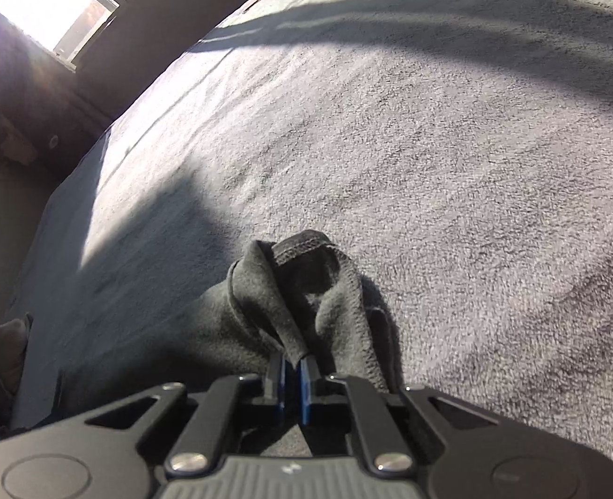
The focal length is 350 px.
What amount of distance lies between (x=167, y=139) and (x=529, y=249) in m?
0.587

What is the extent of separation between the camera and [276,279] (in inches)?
6.68

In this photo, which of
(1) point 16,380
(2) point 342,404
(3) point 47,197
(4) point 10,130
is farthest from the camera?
(3) point 47,197

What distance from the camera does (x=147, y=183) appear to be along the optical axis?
0.500 m

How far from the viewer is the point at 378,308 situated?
0.513ft

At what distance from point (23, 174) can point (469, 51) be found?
2774 mm

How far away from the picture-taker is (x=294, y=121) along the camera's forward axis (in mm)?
313

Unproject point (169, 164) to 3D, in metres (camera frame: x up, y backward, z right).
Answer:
(0.128, -0.479, -0.200)

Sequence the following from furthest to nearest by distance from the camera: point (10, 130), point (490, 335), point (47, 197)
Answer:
point (47, 197) → point (10, 130) → point (490, 335)

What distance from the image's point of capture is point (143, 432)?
59mm

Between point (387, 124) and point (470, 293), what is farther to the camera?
point (387, 124)

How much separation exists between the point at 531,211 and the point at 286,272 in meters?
0.124

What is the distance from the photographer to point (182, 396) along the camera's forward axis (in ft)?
0.257

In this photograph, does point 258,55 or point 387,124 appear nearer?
point 387,124

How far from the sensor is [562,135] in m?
0.145

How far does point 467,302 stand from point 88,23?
2821 millimetres

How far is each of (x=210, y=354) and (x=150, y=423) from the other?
0.115m

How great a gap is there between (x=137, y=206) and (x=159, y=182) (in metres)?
0.051

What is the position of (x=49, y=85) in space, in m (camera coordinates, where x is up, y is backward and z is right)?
(1.196, -1.750, -1.765)

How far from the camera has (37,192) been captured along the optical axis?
1.938 metres

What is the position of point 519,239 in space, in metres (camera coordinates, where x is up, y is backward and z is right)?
(0.006, -0.137, 0.096)

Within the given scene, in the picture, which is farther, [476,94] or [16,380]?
[16,380]

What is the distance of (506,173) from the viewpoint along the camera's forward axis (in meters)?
0.158
